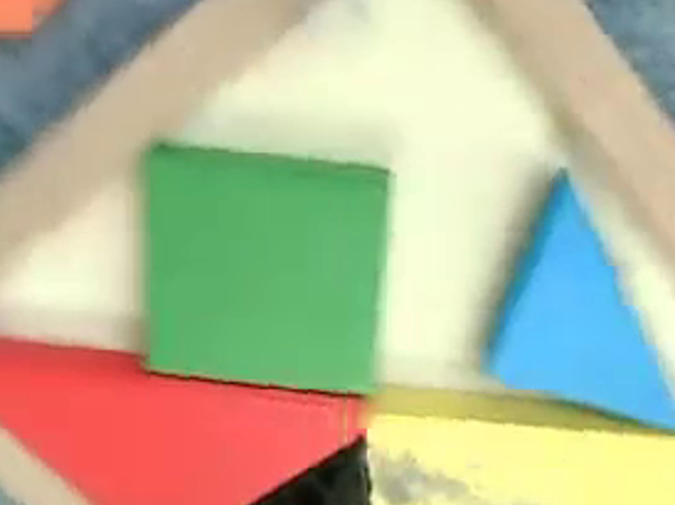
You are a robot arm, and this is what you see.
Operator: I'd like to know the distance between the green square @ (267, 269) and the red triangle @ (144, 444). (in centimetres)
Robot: Roughly 3.8cm.
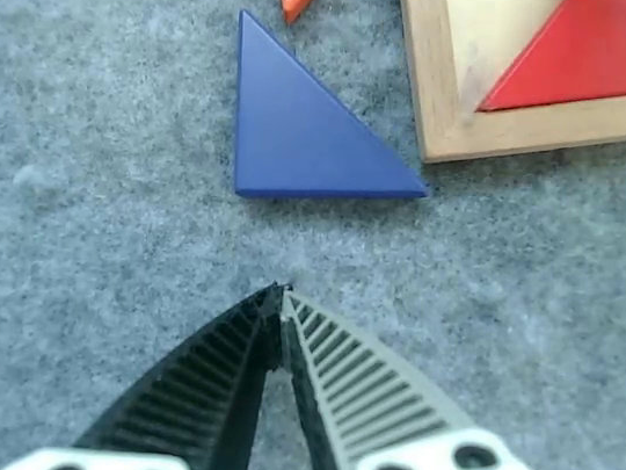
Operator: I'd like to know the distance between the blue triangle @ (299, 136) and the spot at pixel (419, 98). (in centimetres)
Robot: Roughly 3.1cm.
